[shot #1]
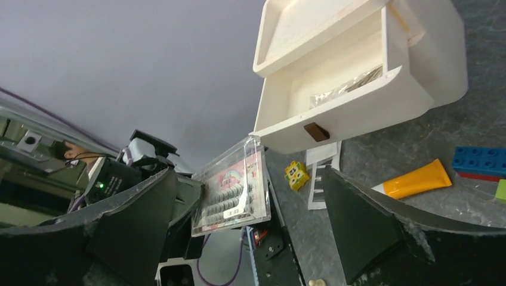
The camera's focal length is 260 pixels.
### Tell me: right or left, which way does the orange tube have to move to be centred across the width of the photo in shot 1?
Left.

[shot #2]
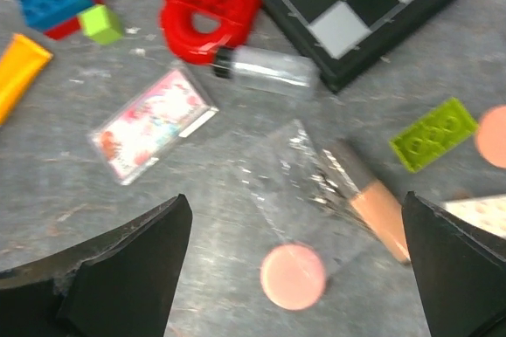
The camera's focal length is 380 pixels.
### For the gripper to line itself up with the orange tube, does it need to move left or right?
Left.

